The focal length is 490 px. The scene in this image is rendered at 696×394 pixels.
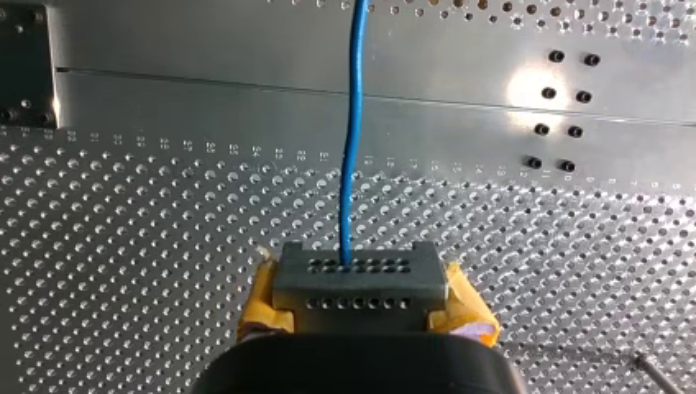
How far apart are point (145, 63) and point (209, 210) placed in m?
0.136

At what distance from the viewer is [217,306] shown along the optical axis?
1.588 feet

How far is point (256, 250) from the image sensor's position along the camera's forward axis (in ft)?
1.528

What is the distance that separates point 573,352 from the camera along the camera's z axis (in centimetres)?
50.2

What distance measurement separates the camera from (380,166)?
0.443 m

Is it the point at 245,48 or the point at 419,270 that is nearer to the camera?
the point at 419,270

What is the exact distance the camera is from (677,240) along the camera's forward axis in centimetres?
46.6

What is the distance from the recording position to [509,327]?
49.3 centimetres

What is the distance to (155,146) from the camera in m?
0.436

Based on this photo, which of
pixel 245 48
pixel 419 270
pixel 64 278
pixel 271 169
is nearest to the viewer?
pixel 419 270

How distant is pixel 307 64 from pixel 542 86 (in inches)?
7.87

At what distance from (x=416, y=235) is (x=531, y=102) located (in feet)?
0.504

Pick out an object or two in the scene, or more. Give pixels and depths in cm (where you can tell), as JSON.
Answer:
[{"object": "grey perforated block", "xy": [358, 279], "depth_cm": 11.9}, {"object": "cable", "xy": [353, 133]}]

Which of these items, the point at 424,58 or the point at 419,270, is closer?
the point at 419,270

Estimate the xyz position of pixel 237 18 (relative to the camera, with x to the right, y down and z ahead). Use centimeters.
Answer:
(-9.2, -15.6, 40.4)

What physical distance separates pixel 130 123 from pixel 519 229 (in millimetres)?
361

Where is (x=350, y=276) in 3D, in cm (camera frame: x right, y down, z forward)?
(0.0, 1.6, 12.0)

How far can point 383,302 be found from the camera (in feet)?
0.384
